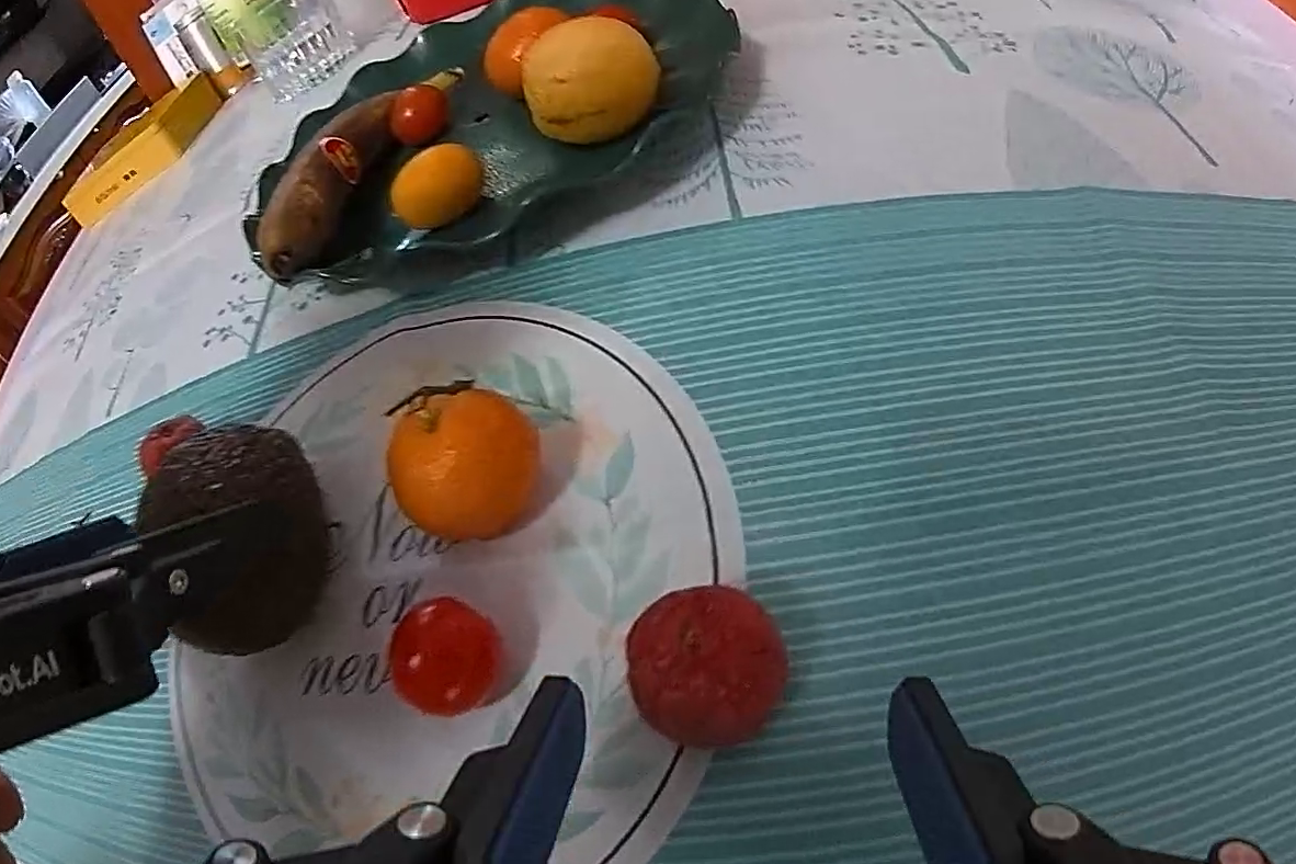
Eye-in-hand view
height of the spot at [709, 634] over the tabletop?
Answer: 2.6 centimetres.
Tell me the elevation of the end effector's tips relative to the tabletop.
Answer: 1.8 centimetres.
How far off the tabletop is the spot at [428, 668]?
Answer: 2.1 centimetres.
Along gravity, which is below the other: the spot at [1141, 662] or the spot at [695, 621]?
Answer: The spot at [1141, 662].
